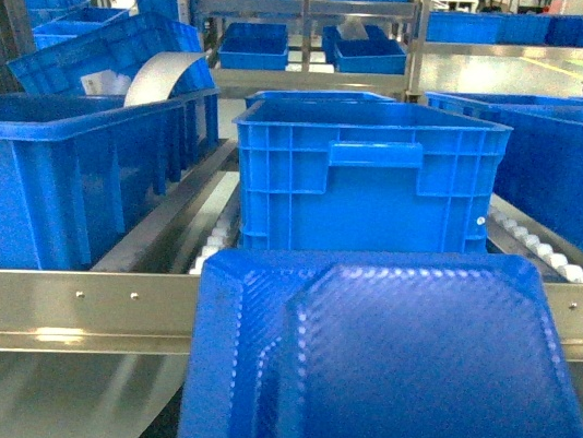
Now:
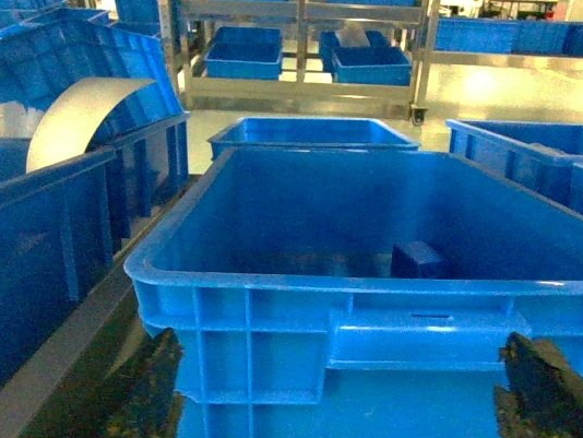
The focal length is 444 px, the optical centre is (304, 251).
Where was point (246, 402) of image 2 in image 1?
[288, 192]
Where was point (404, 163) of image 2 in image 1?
[380, 108]
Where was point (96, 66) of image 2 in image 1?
[165, 45]
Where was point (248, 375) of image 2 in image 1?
[290, 176]
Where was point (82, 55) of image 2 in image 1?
[156, 37]
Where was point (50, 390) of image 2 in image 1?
[168, 223]
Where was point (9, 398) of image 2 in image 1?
[146, 225]
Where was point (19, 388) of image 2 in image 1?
[150, 222]
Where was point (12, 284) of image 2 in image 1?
[139, 168]
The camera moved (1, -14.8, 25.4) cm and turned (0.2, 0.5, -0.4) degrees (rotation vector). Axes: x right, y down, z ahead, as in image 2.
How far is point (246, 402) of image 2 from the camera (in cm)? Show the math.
Same point in image 1: (288, 192)
Lens distortion: small
Corrected for the turn = (288, 192) rotated by (-0.2, -0.5, 0.4) degrees = (285, 193)
Shift in y = 193 − 402 = -209 px
Pixels from centre = 193 − 251 = -58 px
Depth = (focal length × move down − pixels from centre × move ahead) ÷ shift = (444 × (-14.8) − (-58) × 25.4) ÷ (-209) = (-6571.2 − (-1473.2)) ÷ (-209) = -5098 ÷ (-209) = 24.4 cm
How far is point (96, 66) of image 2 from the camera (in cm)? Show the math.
Same point in image 1: (165, 45)
Lens distortion: small
Corrected for the turn = (165, 45) rotated by (-0.2, -0.5, 0.4) degrees = (162, 45)
Shift in x = 162 − 96 = 66 px
Pixels from centre = 162 − 304 = -142 px
Depth = (focal length × move right − pixels from centre × move ahead) ÷ shift = (444 × 1 − (-142) × 25.4) ÷ 66 = (444 − (-3606.8)) ÷ 66 = 4050.8 ÷ 66 = 61.4 cm
